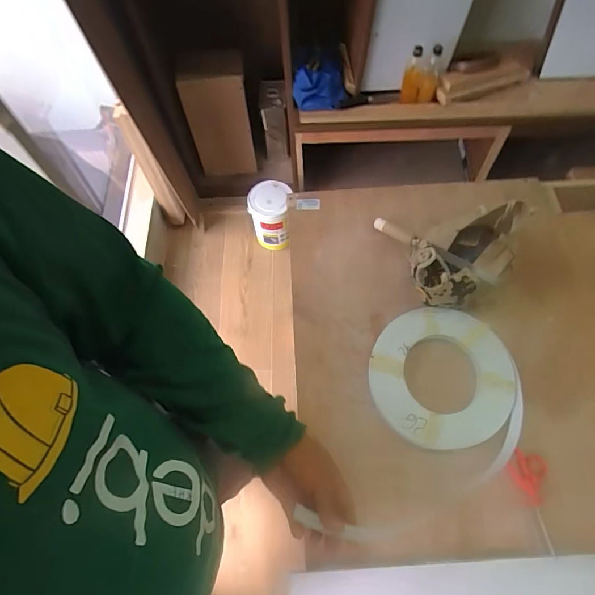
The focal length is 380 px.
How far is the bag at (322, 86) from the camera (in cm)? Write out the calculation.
Opposite edges: (292, 86), (345, 86)
Physical size ≈ 17.7 cm
Size in pixels = 345 - 292 = 53 px
Depth = focal length × physical size / size in pixels = 380 × 17.7 / 53 = 126.9 cm
